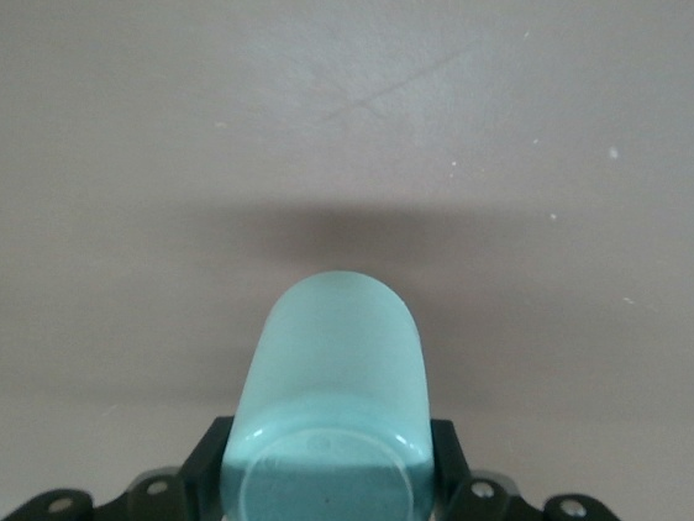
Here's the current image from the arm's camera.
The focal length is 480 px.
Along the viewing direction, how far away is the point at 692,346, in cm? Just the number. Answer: 25.9
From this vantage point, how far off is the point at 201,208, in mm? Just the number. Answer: 254
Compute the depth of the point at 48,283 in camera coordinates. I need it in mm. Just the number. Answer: 268
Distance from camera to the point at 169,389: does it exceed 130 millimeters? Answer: Yes
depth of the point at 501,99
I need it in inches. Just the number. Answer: 9.3
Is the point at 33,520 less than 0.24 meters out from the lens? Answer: Yes
